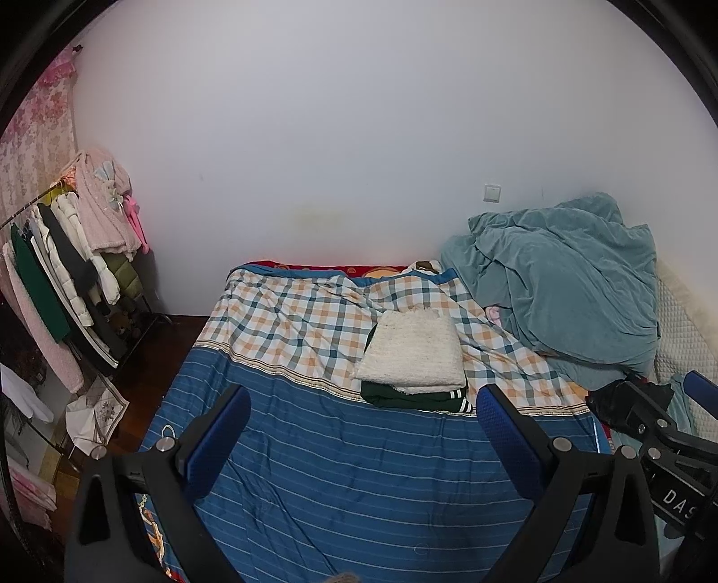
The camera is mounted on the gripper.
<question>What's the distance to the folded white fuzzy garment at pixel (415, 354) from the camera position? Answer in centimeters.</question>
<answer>70.8 centimetres</answer>
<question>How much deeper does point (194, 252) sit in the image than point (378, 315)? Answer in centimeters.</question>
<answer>29.6 centimetres</answer>
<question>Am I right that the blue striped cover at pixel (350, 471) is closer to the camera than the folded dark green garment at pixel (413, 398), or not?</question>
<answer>yes</answer>
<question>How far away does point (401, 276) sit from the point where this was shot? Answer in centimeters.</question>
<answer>110.8 centimetres</answer>
